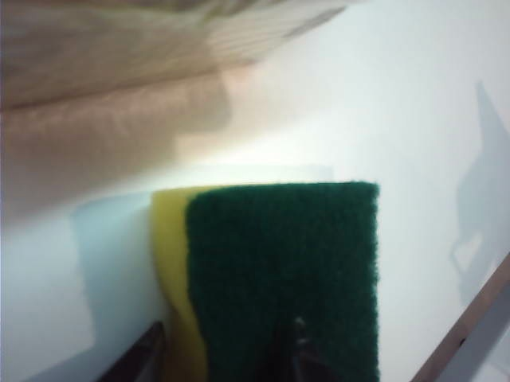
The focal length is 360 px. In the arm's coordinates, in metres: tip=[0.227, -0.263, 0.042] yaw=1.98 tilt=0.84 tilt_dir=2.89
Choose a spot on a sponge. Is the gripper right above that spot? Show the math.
Sponge: at (280, 270)
Spot straight below the gripper: (226, 336)
Offset right in the picture ~ 0.007 m
Offset up in the picture ~ 0.018 m
Picture right, in the arm's axes = (cos(yaw), sin(yaw)) = (cos(1.98), sin(1.98)) = (-0.398, 0.917)
Picture up, in the arm's axes = (-sin(yaw), cos(yaw)) = (-0.917, -0.398)
Move = offset right * picture right + offset up * picture up = 0.007 * (-0.398, 0.917) + 0.018 * (-0.917, -0.398) = (-0.019, -0.001) m
Goal = tip + move = (0.227, -0.263) + (-0.019, -0.001) = (0.208, -0.264) m
Length of the move = sqrt((-0.019)**2 + (-0.001)**2) = 0.019 m
Lined up (within 0.02 m)? 0.019 < 0.02, so yes
